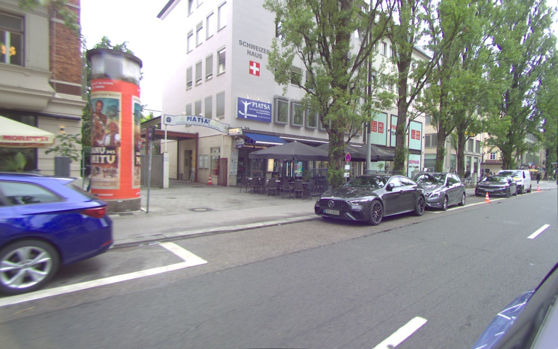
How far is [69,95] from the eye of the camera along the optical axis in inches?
540

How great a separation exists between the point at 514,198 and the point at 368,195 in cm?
1492

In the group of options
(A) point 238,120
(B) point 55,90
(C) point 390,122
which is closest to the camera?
(B) point 55,90

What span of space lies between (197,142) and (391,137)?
71.6 feet

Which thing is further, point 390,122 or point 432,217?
point 390,122

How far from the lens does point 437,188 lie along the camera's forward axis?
1148 centimetres

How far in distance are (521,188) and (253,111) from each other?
20.9 meters

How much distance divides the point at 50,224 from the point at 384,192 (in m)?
7.87

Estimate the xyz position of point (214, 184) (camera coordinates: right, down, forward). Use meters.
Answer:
(-4.35, 0.92, 20.48)

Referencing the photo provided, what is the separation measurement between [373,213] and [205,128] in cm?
1683

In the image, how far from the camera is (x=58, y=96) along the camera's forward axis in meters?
13.4

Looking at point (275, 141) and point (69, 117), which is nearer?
point (69, 117)

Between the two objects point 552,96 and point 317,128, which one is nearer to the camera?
point 317,128

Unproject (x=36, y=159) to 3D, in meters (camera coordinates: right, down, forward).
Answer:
(-10.80, -0.52, 13.07)

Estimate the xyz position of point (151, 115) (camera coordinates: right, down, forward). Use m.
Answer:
(-27.68, -11.98, 64.53)

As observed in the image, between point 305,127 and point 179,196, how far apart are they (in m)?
13.4

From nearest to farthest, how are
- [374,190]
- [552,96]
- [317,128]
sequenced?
[374,190]
[317,128]
[552,96]

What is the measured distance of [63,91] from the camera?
1359 cm

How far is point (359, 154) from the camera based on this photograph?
18.1 meters

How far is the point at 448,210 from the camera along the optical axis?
11202 millimetres

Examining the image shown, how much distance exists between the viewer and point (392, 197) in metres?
8.84

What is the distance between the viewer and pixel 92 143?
28.5 feet

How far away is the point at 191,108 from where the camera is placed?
79.5 ft
